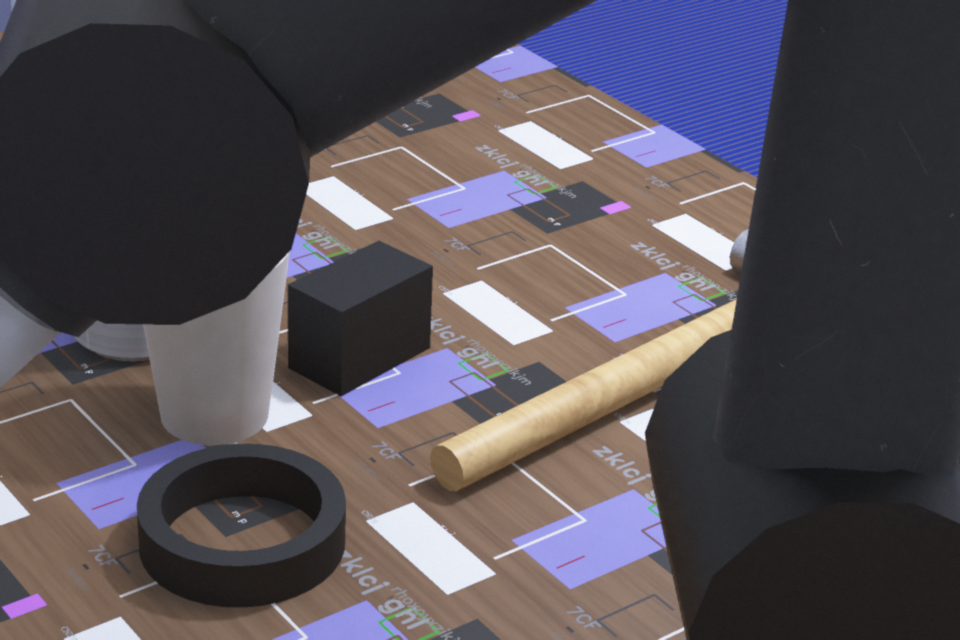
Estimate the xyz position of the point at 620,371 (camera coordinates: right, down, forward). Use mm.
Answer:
(75, 27, 1066)

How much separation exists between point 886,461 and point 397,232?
2.149ft

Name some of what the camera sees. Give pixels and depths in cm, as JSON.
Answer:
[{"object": "block", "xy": [359, 317], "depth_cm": 106.4}]

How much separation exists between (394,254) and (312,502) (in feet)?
0.60

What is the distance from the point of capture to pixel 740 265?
1.20 m

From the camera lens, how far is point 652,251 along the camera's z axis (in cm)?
123.4

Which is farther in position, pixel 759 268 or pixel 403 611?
pixel 403 611

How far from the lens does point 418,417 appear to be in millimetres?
1064

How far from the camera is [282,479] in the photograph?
3.237 feet

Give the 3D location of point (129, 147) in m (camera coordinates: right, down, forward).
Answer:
(-0.105, -0.052, 0.602)

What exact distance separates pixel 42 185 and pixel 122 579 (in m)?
0.37

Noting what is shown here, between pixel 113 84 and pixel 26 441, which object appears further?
pixel 26 441

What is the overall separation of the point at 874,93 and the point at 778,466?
0.13 metres

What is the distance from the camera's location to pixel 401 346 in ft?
3.62

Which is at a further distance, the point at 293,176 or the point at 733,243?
the point at 733,243

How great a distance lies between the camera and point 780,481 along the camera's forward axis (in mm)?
624

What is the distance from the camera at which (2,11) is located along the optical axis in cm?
238.1

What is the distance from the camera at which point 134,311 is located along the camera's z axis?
631 mm
